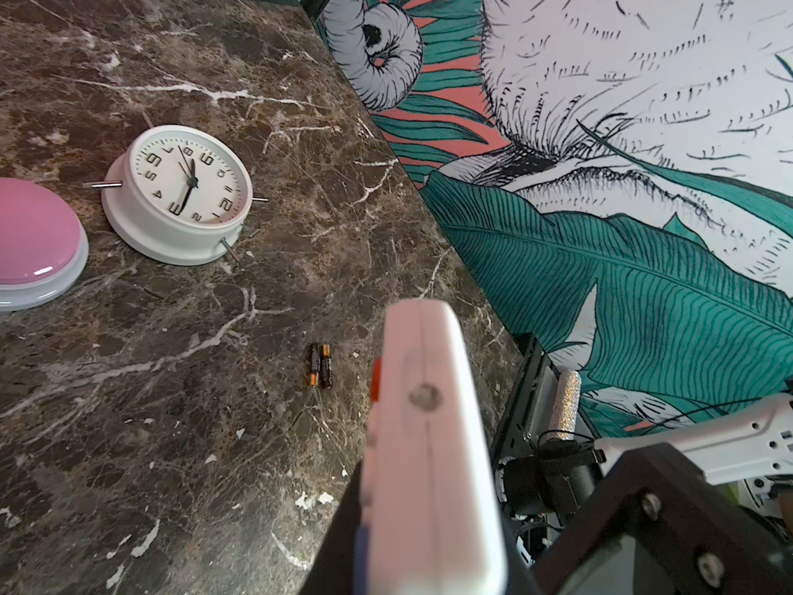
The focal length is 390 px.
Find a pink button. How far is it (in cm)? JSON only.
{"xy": [2, 227], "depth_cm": 25.4}
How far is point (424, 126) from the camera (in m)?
0.739
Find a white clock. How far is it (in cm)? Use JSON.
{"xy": [177, 208], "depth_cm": 33.2}
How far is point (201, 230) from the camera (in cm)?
33.0
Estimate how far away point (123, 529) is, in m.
0.262
